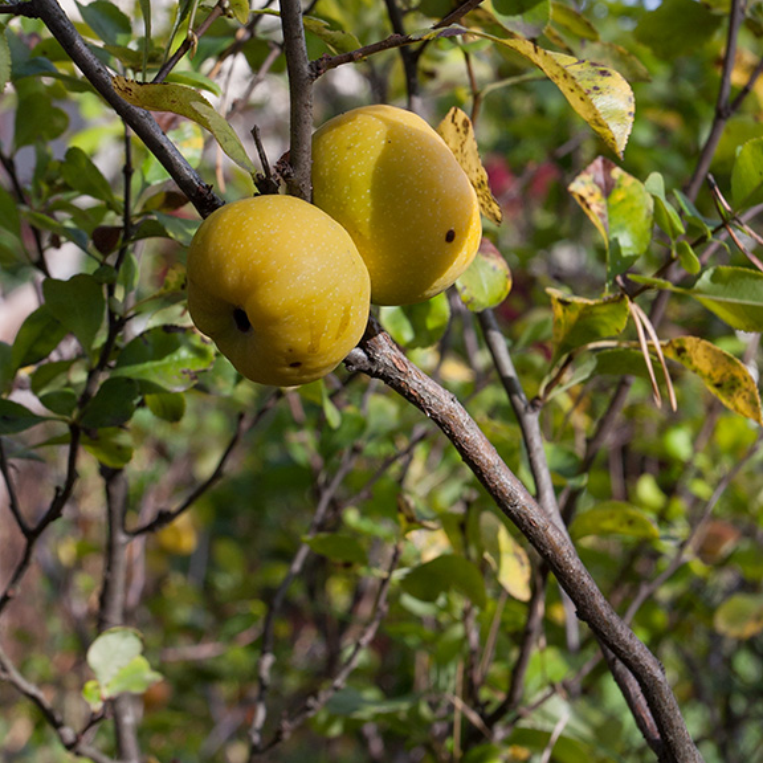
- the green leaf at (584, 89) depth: 14 in
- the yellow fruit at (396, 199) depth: 13 in
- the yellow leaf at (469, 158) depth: 15 in
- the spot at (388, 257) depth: 14 in
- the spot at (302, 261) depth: 12 in
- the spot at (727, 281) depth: 17 in
